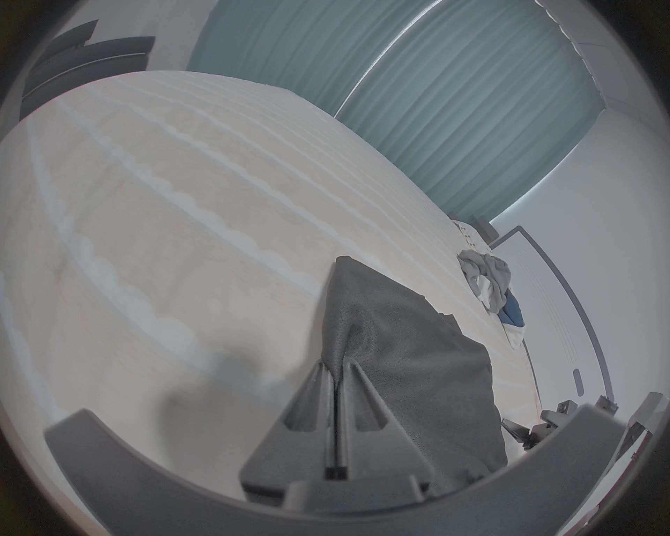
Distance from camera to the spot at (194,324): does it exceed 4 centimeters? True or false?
true
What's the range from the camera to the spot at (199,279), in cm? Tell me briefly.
The spot at (199,279) appears at a camera distance of 9.1 centimeters.
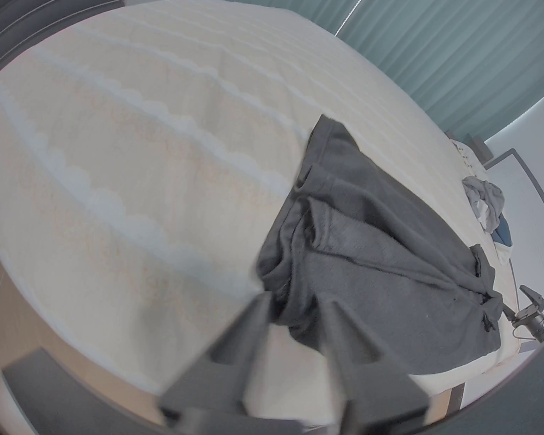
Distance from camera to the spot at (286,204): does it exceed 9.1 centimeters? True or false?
true
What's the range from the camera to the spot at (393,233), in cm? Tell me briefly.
The spot at (393,233) appears at a camera distance of 15.2 centimeters.
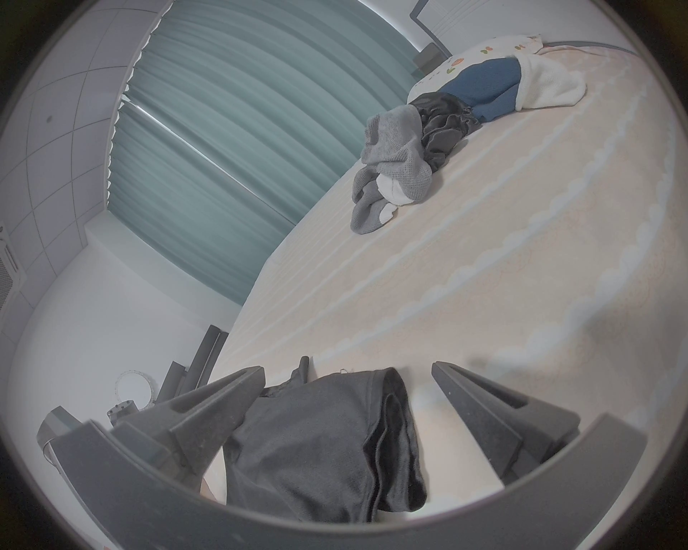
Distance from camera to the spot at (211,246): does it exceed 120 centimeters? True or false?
true
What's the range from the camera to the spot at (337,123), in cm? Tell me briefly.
The spot at (337,123) appears at a camera distance of 110.4 centimeters.
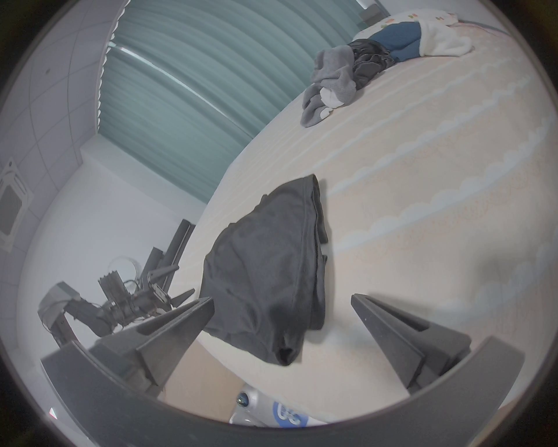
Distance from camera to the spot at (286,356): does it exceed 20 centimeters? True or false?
false
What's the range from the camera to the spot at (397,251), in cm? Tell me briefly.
The spot at (397,251) appears at a camera distance of 9.3 centimeters.
